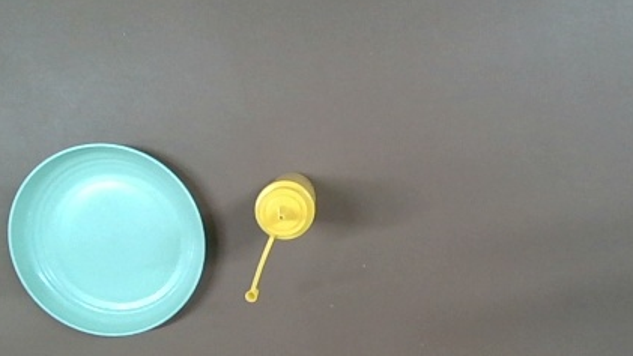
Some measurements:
will need to grip the mint-green plate, how wide is it
Tell me briefly.
Measured across, the mint-green plate comes to 19.8 centimetres.
